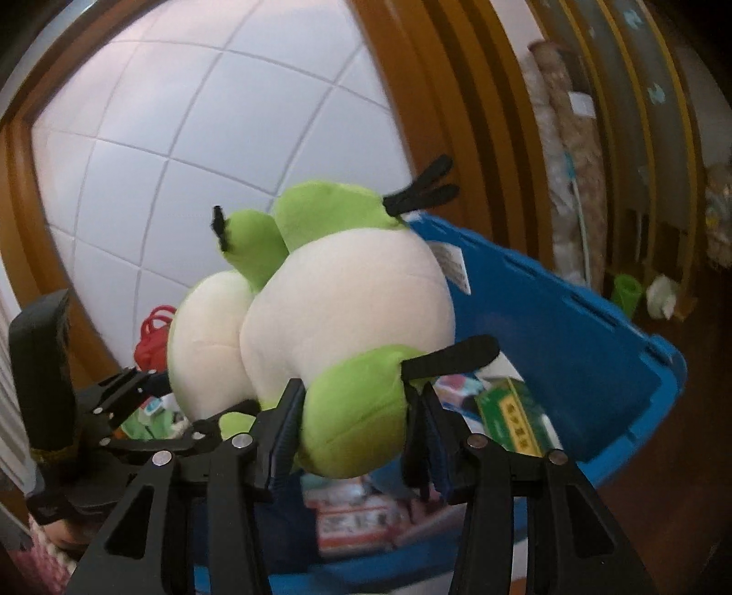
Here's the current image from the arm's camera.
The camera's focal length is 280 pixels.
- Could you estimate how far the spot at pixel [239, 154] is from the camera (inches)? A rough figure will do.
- In this image, the depth of the spot at pixel [239, 154] is roughly 29in.
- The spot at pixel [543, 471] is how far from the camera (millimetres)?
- In camera coordinates, the spot at pixel [543, 471] has a depth of 61mm.
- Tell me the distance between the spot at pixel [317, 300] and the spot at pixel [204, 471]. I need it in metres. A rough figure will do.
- The Euclidean distance from the spot at pixel [317, 300] to the spot at pixel [204, 471] measures 0.08m.
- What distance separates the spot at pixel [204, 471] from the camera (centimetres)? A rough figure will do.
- The range from the camera to the spot at pixel [204, 471] is 6cm.
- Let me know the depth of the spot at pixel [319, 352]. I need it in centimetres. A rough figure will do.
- The spot at pixel [319, 352] appears at a camera distance of 11cm.
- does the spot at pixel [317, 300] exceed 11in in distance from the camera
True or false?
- False
